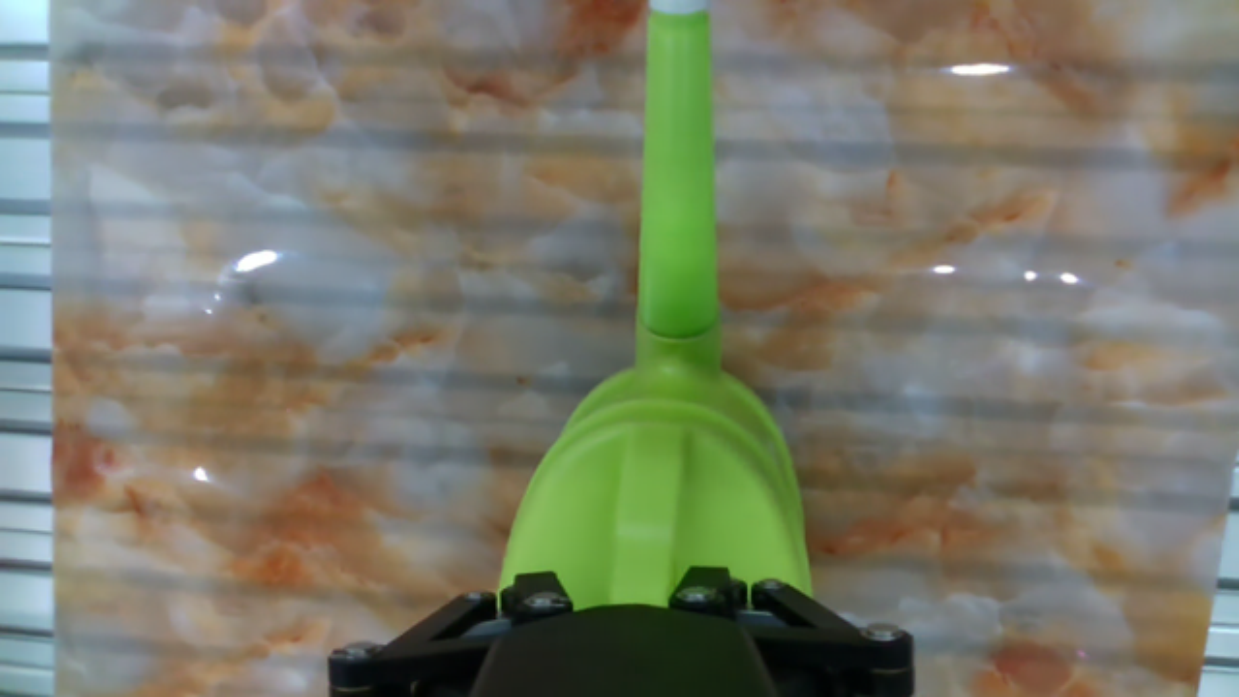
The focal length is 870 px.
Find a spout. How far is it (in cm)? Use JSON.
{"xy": [676, 194], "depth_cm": 32.7}
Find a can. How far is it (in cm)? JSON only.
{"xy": [657, 483], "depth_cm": 28.1}
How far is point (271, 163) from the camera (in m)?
0.449
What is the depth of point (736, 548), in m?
0.297
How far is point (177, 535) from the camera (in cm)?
48.0
